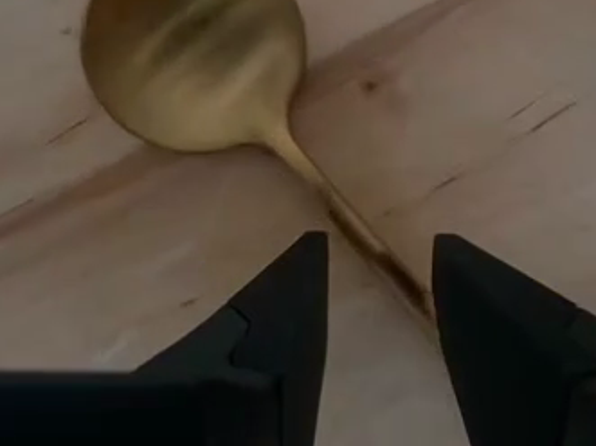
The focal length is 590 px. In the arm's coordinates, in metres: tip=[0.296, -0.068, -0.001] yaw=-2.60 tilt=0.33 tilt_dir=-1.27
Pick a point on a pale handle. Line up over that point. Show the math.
Pale handle: pixel (364, 240)
Going straight down, the gripper lands at: (383, 256)
Error right in the picture ≈ -0.004 m
Error up in the picture ≈ 0.003 m
Picture right, in the arm's axes = (cos(yaw), sin(yaw)) = (cos(-2.60), sin(-2.60)) = (-0.857, -0.516)
Picture up, in the arm's axes = (-sin(yaw), cos(yaw)) = (0.516, -0.857)
Move = error right × picture right + error up × picture up = -0.004 × (-0.857, -0.516) + 0.003 × (0.516, -0.857) = (0.005, -0.001) m
Goal = tip + move = (0.296, -0.068) + (0.005, -0.001) = (0.301, -0.069) m
Distance to move = √(0.005² + (-0.001)²) = 0.005 m
Already lined up (within 0.02 m)? 0.005 < 0.02, so yes
